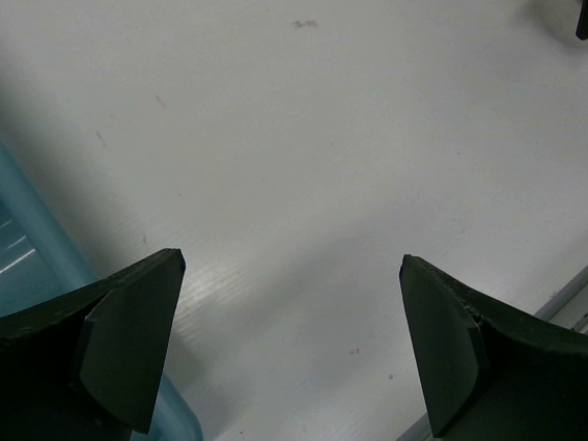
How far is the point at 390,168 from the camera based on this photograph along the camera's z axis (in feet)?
1.352

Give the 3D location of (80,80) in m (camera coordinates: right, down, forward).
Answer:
(-0.199, -0.131, 0.381)

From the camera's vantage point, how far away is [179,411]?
25.4 cm

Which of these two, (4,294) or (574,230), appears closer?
(4,294)

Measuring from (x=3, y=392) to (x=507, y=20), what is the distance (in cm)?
58.1

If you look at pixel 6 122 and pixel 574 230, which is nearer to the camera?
pixel 6 122

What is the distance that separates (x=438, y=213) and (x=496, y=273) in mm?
85

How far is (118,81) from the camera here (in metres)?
0.387

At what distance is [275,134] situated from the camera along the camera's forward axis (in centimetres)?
40.0

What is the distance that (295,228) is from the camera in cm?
38.3

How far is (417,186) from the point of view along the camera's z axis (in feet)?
1.354

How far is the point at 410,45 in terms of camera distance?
449mm

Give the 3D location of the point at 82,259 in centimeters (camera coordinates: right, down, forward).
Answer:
(-13.7, 2.6, 26.7)

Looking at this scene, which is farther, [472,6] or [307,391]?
[472,6]

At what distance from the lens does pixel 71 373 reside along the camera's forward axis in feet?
0.268

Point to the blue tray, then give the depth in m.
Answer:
(25,208), 0.265 m

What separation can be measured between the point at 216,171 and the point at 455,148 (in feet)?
0.826

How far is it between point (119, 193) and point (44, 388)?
316 mm
